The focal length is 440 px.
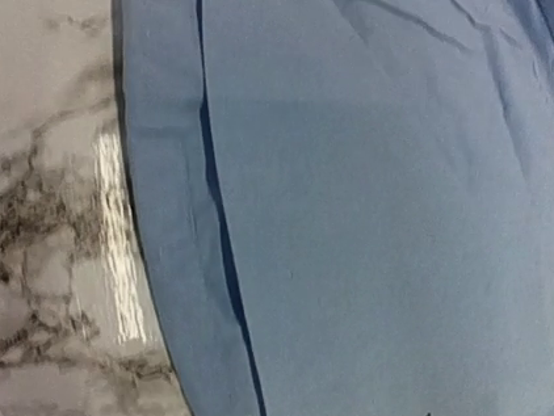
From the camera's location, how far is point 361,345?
0.207 meters

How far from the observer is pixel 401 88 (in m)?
0.247

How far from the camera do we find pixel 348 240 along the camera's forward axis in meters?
0.213

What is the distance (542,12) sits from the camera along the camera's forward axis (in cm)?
32.2

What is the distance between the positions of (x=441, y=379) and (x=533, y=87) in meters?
0.263

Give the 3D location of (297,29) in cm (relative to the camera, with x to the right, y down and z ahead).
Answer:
(0.9, -9.2, 21.7)

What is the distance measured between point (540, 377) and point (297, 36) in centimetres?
29.3

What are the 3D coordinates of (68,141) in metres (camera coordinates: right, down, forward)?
(-0.087, -0.027, 0.170)

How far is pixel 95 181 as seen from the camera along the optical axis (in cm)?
17.3

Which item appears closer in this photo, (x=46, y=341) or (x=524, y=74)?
(x=46, y=341)

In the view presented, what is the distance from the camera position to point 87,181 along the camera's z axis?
0.171 metres

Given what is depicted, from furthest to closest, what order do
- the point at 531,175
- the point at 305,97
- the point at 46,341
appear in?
1. the point at 531,175
2. the point at 305,97
3. the point at 46,341

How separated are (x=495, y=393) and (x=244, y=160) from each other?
221 mm

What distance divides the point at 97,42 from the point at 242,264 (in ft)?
0.389

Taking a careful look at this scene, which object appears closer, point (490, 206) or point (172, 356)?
point (172, 356)

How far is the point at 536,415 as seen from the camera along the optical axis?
0.269 m

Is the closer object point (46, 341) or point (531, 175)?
point (46, 341)

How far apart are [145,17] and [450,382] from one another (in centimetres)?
25.3

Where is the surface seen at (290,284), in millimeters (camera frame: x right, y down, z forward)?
(6, 34, 195)

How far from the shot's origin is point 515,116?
0.307 m

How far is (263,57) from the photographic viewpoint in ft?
0.675

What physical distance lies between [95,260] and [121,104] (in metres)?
0.067

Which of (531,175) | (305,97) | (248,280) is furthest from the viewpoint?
(531,175)
